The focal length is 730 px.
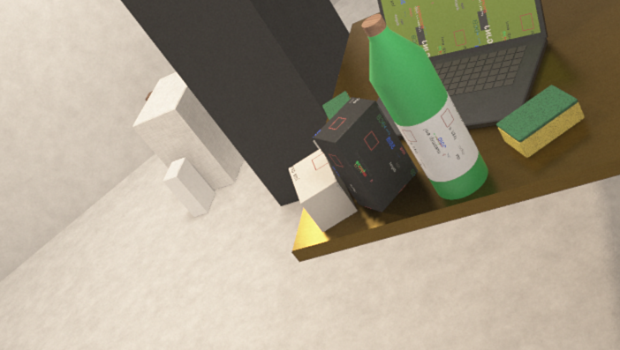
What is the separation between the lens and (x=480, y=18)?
4.493 ft

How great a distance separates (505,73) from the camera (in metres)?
1.286

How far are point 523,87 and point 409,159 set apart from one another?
9.02 inches

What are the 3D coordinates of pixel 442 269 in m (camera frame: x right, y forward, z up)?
(0.381, 2.099, -0.273)

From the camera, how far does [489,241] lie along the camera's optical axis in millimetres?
2081

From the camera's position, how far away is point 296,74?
2379mm

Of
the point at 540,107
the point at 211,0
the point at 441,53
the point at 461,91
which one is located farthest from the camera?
the point at 211,0

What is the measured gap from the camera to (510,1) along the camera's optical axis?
1327 millimetres

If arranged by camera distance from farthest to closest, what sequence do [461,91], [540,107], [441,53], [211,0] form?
[211,0]
[441,53]
[461,91]
[540,107]

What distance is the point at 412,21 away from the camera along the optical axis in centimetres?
145.7

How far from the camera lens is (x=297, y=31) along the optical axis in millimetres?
2460

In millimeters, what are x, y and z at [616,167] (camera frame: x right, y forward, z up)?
(429, 1017, 11)

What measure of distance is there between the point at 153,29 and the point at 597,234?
1.476 m

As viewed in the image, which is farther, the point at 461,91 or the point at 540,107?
the point at 461,91

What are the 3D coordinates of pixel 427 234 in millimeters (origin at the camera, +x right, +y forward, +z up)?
(363, 2240, -185)

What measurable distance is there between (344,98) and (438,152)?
0.441 metres

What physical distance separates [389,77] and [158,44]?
1.544 meters

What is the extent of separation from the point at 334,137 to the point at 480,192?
0.786 feet

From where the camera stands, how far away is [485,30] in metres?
1.369

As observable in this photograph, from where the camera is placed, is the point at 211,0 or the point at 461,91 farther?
the point at 211,0

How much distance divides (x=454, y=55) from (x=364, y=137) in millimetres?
375

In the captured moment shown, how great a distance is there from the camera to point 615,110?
1085mm
